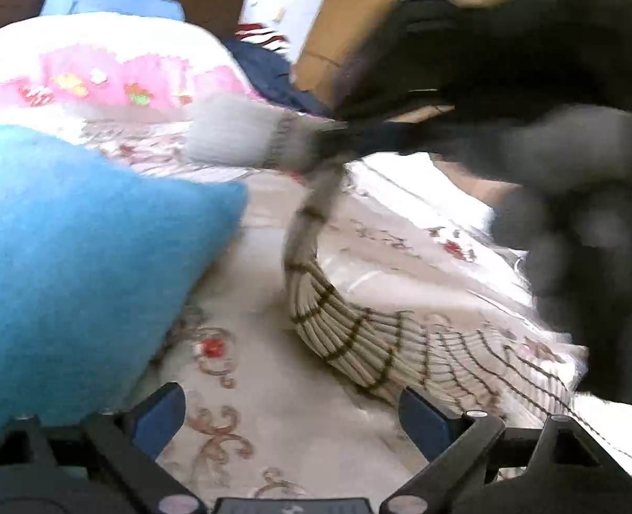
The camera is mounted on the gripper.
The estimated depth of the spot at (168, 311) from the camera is 18.5 cm.
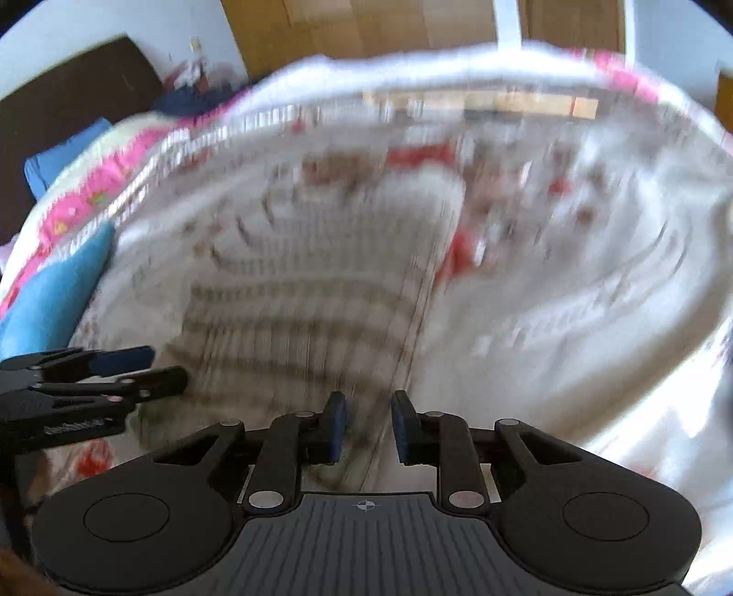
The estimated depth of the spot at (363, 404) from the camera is 18.0 cm.
